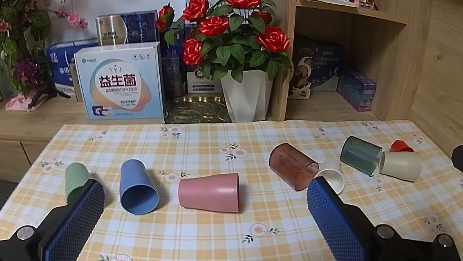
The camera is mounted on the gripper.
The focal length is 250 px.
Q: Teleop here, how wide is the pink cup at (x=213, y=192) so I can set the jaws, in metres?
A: ~0.062 metres
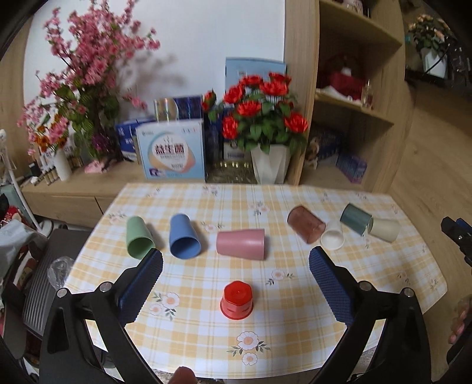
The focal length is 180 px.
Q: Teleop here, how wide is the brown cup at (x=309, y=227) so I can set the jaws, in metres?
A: ~0.066 metres
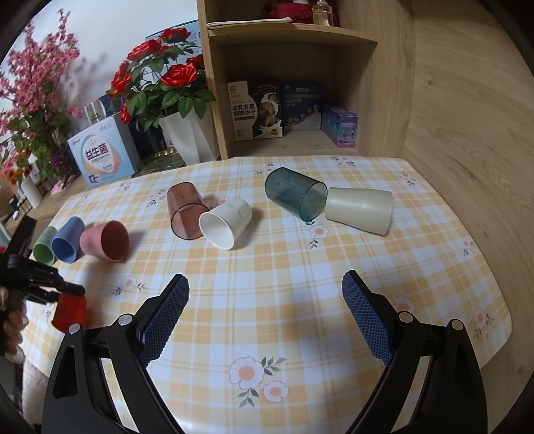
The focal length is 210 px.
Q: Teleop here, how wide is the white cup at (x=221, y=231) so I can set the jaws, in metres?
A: ~0.055 metres
